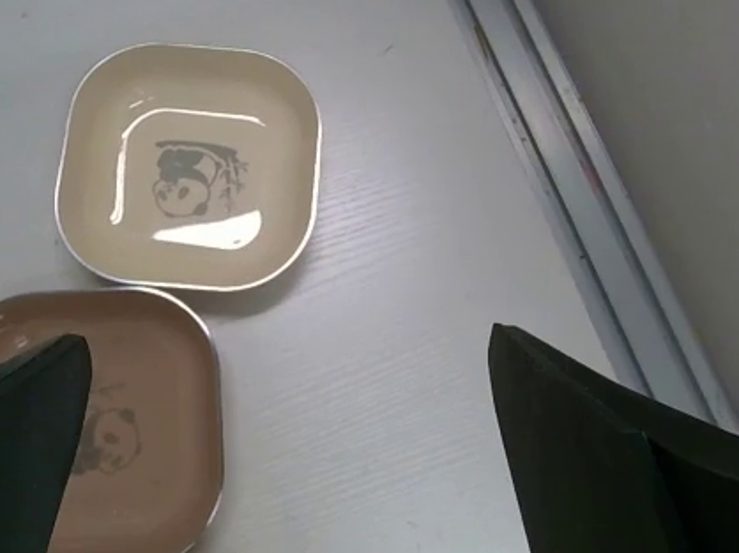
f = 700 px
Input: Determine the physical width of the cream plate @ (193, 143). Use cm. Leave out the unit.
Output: 15.1
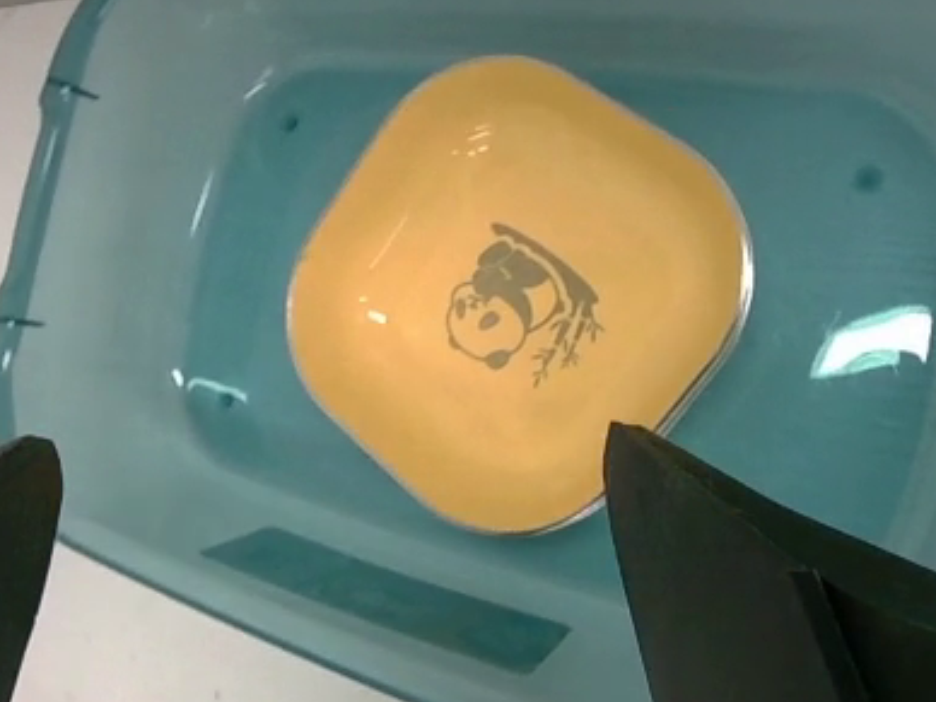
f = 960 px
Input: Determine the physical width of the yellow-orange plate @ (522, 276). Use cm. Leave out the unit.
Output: 13.2
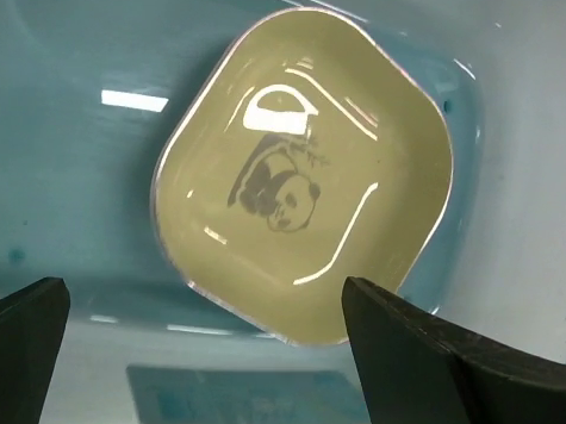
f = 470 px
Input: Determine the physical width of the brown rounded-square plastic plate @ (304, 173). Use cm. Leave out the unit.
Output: 13.9
